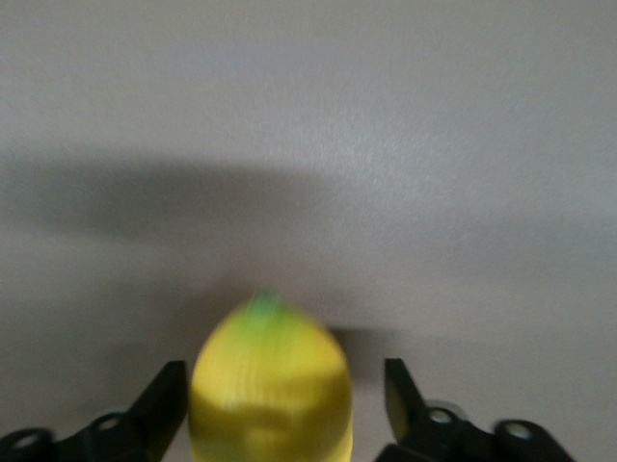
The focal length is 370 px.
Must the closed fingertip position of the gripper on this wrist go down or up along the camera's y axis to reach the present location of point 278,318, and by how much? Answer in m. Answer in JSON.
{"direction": "up", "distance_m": 0.028}

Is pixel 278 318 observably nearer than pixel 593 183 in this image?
Yes

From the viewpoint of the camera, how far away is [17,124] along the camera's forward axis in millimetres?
148

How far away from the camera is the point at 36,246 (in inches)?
6.11

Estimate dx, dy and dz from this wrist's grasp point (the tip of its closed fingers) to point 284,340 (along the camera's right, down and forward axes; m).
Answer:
(0.002, -0.022, -0.032)

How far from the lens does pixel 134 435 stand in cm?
10.1

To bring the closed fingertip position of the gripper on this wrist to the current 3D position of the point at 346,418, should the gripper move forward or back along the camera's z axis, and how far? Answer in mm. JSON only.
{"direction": "back", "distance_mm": 30}

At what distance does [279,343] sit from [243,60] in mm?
112

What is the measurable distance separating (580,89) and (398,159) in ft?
0.288

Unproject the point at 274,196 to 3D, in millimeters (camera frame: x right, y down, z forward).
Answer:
(-16, -15, 160)

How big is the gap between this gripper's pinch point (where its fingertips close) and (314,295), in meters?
0.034

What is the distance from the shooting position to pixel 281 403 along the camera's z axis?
121 mm

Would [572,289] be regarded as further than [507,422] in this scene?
Yes

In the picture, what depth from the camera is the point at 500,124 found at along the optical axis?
0.536 feet

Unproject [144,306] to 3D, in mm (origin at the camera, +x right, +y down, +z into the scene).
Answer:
(-73, 32, 162)

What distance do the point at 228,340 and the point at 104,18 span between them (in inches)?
5.25

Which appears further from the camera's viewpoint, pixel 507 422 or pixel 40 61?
pixel 40 61

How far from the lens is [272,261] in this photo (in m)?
0.164

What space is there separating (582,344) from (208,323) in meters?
0.181

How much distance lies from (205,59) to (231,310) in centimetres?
10.6

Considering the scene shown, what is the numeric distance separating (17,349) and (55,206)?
2.60 inches

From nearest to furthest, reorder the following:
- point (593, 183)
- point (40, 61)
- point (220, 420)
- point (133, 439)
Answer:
point (133, 439)
point (220, 420)
point (40, 61)
point (593, 183)

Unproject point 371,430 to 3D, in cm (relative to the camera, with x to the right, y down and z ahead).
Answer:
(2.9, 9.6, 18.0)

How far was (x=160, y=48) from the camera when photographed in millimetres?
148

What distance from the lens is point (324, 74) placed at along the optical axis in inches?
6.09

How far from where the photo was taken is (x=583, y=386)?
18.6 centimetres

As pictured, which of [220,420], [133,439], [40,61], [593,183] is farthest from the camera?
[593,183]
